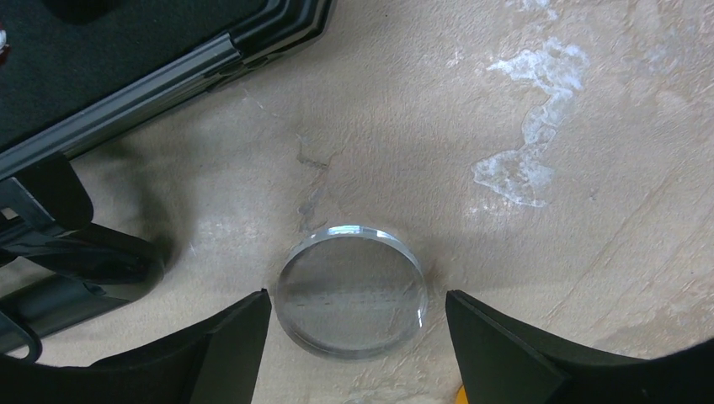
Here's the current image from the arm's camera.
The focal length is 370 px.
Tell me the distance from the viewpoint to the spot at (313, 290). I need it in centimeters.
approximately 15.6 cm
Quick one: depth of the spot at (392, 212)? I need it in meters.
approximately 0.144 m
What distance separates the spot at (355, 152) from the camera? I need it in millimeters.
approximately 136 mm
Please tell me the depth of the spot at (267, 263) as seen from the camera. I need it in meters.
approximately 0.153 m
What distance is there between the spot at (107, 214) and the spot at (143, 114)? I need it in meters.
approximately 0.080 m
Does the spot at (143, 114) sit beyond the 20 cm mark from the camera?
no
